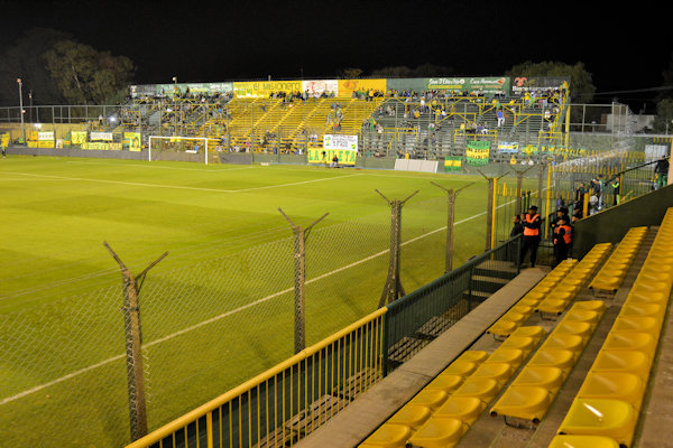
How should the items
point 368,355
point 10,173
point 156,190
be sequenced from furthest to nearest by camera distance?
point 10,173
point 156,190
point 368,355

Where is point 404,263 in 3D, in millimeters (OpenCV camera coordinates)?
(1740, 1021, 15078)

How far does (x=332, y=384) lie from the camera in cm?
666

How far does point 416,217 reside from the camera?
72.7 ft

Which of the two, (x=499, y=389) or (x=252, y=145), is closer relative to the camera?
(x=499, y=389)

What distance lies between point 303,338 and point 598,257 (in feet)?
27.7

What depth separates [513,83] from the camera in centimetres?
5312

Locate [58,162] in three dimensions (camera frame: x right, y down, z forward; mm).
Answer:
(-23617, -5201, 50031)

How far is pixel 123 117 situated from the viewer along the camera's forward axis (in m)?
74.1

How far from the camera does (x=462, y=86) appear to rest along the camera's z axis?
2186 inches

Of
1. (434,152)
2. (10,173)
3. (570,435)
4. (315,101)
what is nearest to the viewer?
(570,435)

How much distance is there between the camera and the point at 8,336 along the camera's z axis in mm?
9859

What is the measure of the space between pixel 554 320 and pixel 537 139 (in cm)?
4031

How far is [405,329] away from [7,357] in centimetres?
612

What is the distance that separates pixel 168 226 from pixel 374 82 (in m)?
43.6

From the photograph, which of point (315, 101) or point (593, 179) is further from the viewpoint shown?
point (315, 101)

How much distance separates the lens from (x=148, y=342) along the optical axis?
9.47 m

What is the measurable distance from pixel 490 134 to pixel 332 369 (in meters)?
45.0

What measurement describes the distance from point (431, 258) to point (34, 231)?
12775 millimetres

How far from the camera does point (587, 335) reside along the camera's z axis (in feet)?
24.6

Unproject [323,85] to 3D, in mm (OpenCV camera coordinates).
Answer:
(-1390, -14928, 63375)

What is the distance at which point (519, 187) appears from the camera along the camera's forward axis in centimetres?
1605

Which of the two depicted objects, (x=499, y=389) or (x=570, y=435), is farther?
(x=499, y=389)
